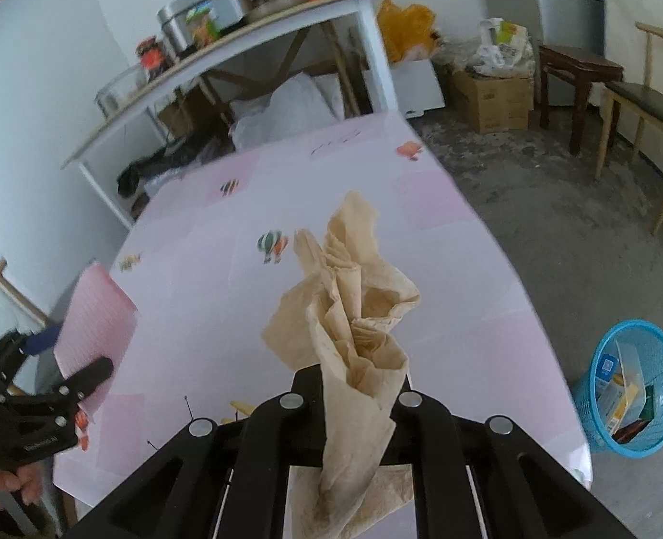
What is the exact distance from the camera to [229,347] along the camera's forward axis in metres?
0.248

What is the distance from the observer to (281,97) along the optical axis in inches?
43.24

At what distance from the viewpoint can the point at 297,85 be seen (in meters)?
1.090

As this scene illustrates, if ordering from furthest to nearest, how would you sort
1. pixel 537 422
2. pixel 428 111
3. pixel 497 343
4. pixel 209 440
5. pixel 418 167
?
pixel 428 111
pixel 418 167
pixel 497 343
pixel 537 422
pixel 209 440

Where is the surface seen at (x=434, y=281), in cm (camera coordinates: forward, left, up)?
(22.5, -8.1, -1.0)

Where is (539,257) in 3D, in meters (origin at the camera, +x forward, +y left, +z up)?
(0.689, -0.588, 0.036)

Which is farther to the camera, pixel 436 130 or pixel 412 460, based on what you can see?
pixel 436 130

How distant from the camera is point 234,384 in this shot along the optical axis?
0.723 feet

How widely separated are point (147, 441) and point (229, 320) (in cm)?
15.1

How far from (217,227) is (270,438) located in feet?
1.208

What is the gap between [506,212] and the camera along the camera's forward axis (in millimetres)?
828

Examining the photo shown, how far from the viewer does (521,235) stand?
755 mm

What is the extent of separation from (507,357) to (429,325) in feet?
0.204

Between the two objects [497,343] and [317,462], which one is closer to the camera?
[317,462]

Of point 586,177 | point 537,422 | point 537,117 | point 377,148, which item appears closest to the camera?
point 537,422

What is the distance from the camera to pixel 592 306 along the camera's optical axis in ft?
1.764

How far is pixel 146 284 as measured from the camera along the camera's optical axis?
0.365 metres

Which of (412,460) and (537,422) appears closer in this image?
(412,460)

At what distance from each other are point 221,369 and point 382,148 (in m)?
0.340

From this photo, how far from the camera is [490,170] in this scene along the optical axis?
3.207 ft

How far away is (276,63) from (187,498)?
1.958 metres

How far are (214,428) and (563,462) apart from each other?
0.189m

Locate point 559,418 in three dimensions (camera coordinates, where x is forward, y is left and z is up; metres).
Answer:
(0.125, -0.141, -0.093)
